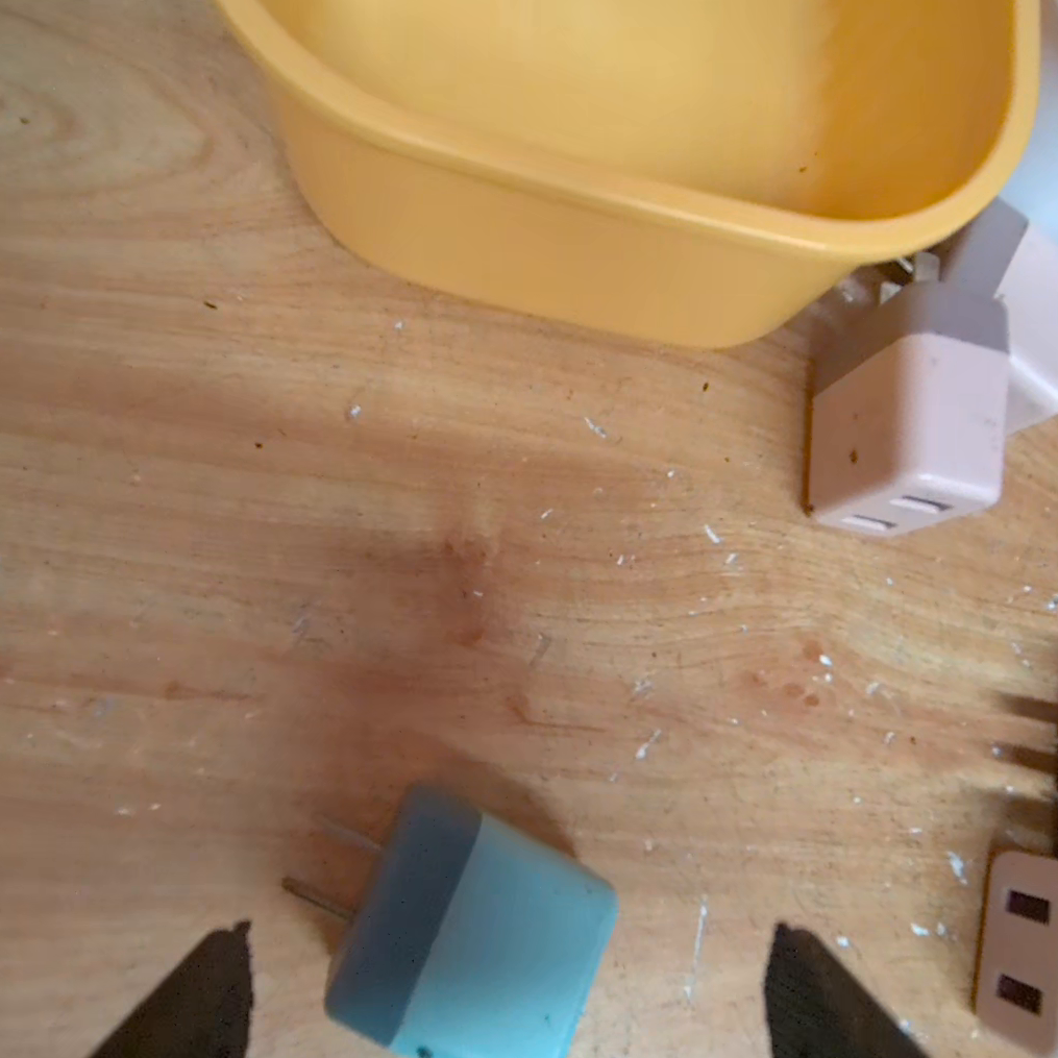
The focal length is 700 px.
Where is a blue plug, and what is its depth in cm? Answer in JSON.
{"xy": [470, 958], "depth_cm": 12.5}
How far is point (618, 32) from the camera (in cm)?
20.2
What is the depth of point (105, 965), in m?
0.141
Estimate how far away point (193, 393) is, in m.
0.165
